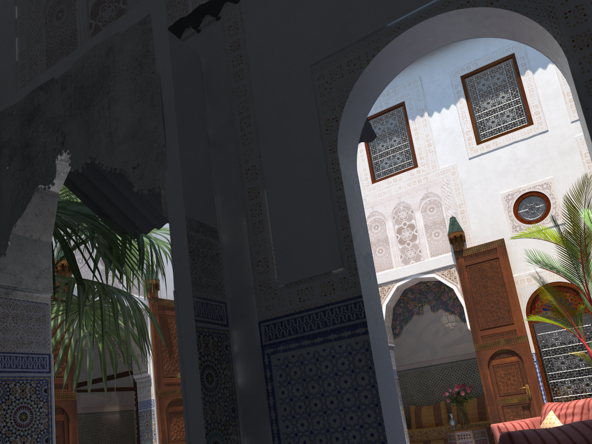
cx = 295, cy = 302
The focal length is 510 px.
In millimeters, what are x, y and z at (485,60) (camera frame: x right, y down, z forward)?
(2341, -2978, 6242)

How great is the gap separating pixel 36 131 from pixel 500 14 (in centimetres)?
189

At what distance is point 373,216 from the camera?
675 centimetres

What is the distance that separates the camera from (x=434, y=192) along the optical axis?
6.36m

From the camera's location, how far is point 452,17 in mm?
1475

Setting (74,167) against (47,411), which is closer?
(74,167)

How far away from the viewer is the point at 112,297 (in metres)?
2.87

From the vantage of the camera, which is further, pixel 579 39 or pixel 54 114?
pixel 54 114

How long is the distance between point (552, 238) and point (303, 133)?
13.2 ft

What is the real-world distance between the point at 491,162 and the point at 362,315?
519 centimetres

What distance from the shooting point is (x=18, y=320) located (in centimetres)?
234

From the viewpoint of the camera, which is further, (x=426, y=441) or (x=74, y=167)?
(x=426, y=441)

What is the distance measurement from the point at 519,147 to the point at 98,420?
7468mm

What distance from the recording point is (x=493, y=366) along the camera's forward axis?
5.70 m

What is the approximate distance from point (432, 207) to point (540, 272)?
1500 mm

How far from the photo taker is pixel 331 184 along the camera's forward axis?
175 centimetres

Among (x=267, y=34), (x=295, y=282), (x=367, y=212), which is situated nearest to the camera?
(x=295, y=282)

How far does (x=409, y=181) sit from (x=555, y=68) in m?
2.03

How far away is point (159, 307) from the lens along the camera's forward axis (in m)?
6.28

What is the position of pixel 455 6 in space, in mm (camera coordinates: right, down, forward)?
(506, -938, 1604)

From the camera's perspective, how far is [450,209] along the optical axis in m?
6.23

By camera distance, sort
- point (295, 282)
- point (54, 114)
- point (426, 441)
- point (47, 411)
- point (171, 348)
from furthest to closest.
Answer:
point (426, 441), point (171, 348), point (47, 411), point (54, 114), point (295, 282)

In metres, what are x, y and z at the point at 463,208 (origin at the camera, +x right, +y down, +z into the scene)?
(2.03, -1.13, 6.15)
